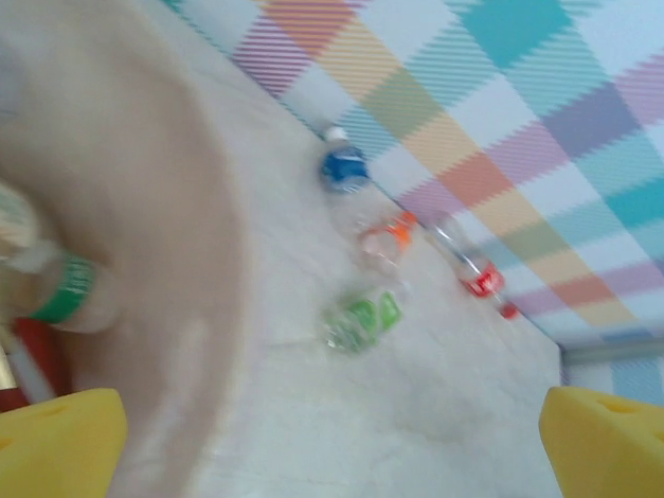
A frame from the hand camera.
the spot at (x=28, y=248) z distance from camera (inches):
8.1
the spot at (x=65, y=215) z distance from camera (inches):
9.8
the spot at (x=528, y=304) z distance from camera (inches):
34.7
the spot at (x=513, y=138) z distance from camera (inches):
23.1
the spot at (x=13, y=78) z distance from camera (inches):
7.5
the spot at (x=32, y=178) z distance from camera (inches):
9.2
